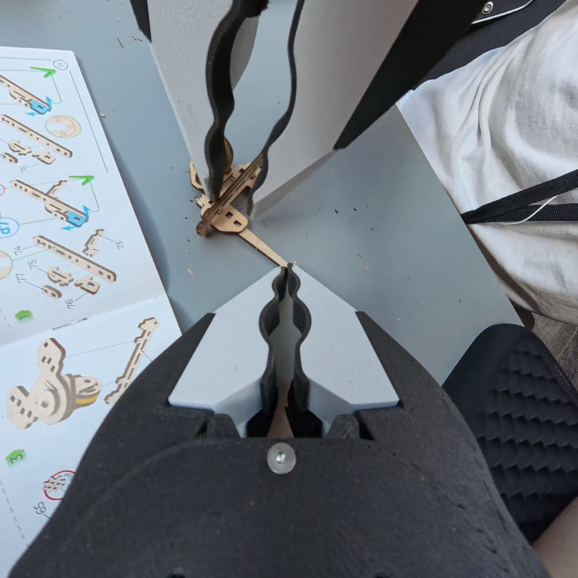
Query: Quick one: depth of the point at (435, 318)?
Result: 194 mm
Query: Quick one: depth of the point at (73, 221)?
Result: 117 mm
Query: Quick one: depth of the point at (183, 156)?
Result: 151 mm
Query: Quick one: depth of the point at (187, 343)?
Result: 83 mm
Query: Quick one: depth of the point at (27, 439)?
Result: 90 mm
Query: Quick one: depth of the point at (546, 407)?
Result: 189 mm
